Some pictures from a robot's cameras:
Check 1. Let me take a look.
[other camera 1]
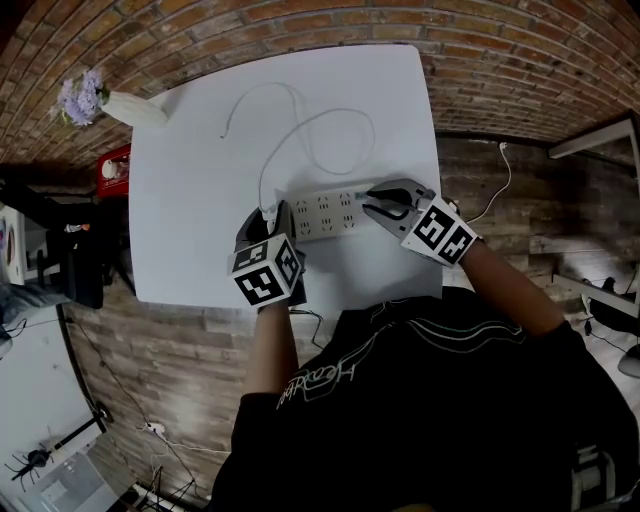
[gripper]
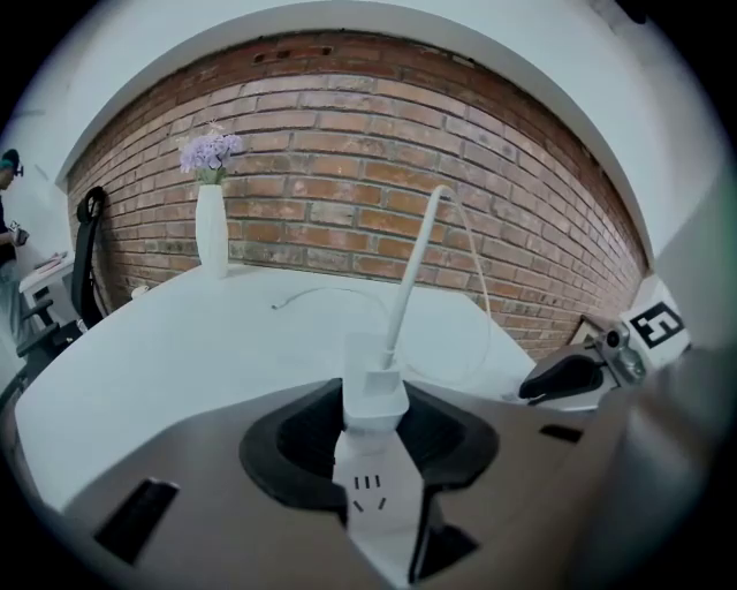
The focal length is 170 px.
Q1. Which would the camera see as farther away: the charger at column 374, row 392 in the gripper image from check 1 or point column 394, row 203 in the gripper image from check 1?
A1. Point column 394, row 203 in the gripper image from check 1.

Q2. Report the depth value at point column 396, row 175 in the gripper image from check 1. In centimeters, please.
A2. 37.2 cm.

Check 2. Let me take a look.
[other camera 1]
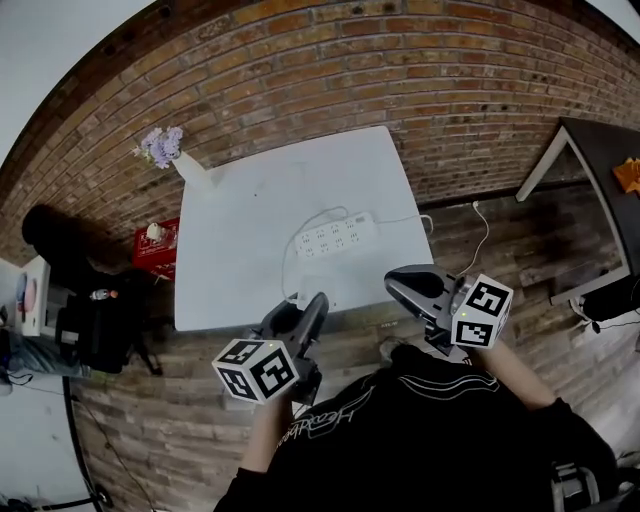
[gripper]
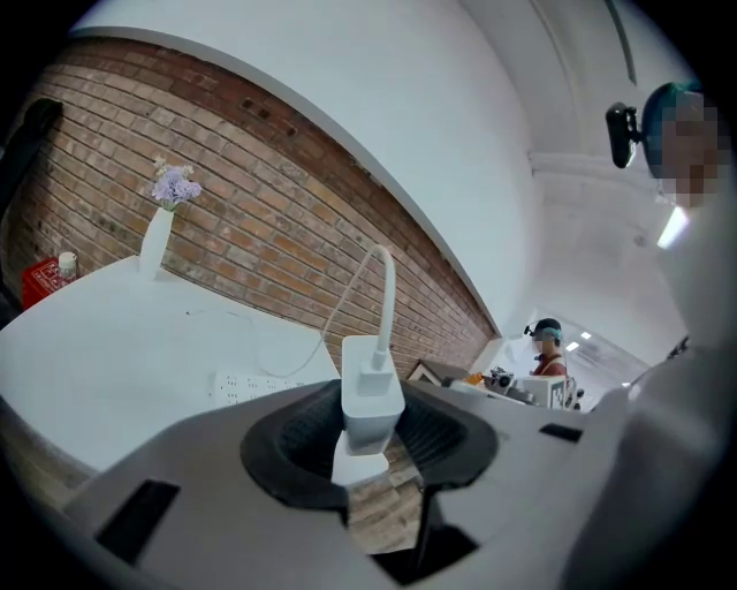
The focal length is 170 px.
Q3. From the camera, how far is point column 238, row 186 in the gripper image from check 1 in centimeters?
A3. 35.8 cm.

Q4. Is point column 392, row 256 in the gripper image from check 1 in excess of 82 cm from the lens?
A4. Nope.

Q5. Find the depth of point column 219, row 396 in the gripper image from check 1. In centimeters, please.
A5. 12.9 cm.

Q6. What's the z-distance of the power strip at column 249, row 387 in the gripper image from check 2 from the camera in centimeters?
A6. 30.9 cm.

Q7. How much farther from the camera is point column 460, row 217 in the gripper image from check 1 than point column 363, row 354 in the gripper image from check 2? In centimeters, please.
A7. 31.4 cm.

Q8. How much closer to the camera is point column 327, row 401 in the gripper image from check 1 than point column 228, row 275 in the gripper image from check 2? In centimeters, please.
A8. 44.6 cm.

